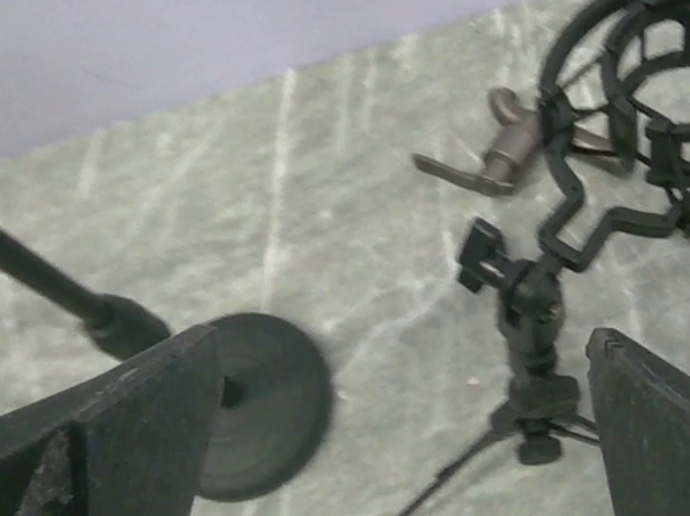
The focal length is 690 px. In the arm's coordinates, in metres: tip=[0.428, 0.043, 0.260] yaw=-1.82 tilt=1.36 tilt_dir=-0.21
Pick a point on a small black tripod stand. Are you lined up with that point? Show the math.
Small black tripod stand: at (531, 408)
Where the gripper would land if lowered vertically: (491, 508)
Error right in the image ≈ 0.026 m
Error up in the image ≈ 0.013 m
Image right, in the arm's axes = (cos(yaw), sin(yaw)) = (cos(-1.82), sin(-1.82)) = (-0.247, -0.969)
Image up, in the arm's axes = (-sin(yaw), cos(yaw)) = (0.969, -0.247)
Move = error right · image right + error up · image up = 0.026 · (-0.247, -0.969) + 0.013 · (0.969, -0.247) = (0.006, -0.028) m
New position = tip + move = (0.428, 0.043) + (0.006, -0.028) = (0.434, 0.015) m
Distance to move = √(0.006² + (-0.028)²) = 0.029 m
Lined up (within 0.02 m)? 0.029 ≥ 0.02, so no
